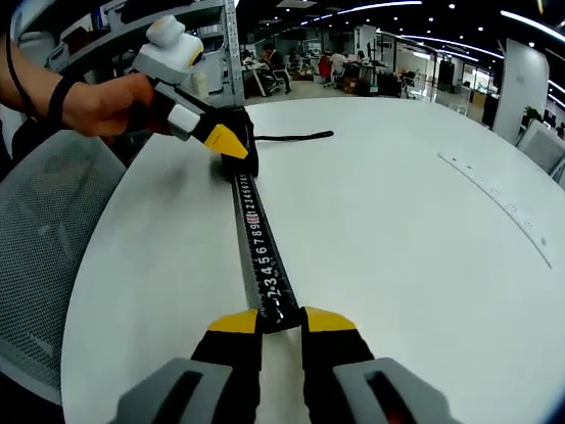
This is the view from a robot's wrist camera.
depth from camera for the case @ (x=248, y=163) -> around 26.0 cm
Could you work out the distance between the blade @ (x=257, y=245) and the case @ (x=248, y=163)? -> around 13.8 cm
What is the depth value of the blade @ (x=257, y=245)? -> around 15.2 cm
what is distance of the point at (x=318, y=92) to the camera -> around 407.6 cm
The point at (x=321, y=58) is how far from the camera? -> around 423.4 cm
